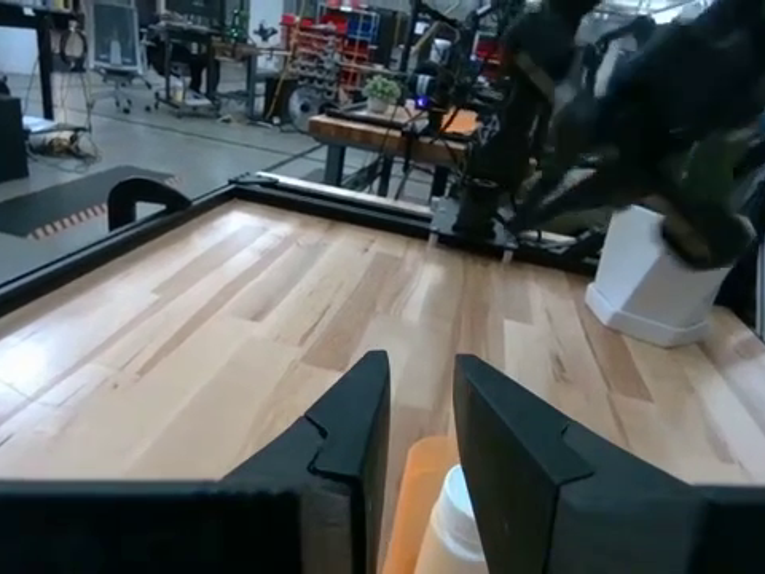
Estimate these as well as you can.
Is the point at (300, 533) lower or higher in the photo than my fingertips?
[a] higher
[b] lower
[b]
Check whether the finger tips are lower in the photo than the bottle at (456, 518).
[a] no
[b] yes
[a]
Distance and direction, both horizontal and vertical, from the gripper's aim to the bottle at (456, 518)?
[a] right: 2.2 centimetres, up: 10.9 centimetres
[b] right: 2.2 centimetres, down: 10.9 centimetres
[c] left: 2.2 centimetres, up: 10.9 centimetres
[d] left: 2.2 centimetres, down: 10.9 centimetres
[b]
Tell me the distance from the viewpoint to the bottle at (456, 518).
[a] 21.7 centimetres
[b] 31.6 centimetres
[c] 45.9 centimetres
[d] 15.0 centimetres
[a]
